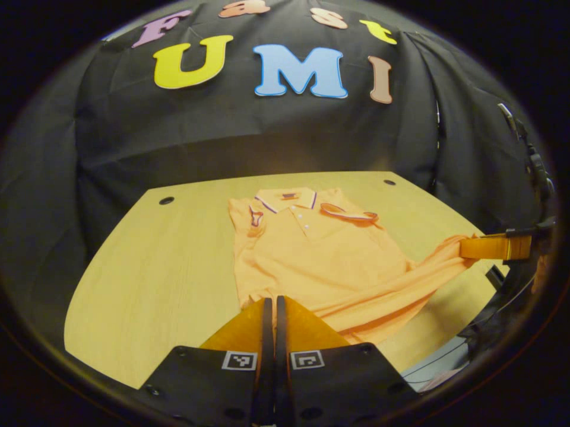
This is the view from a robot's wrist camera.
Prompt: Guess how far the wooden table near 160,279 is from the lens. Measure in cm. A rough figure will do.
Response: Around 28 cm

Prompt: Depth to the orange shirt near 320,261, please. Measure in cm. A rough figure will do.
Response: Around 33 cm

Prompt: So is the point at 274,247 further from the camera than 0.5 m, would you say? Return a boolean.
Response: False

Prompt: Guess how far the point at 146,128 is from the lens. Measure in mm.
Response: Around 580 mm

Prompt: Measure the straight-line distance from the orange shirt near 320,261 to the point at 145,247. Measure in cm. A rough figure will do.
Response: Around 39 cm

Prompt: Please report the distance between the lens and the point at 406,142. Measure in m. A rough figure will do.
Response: Around 0.71 m

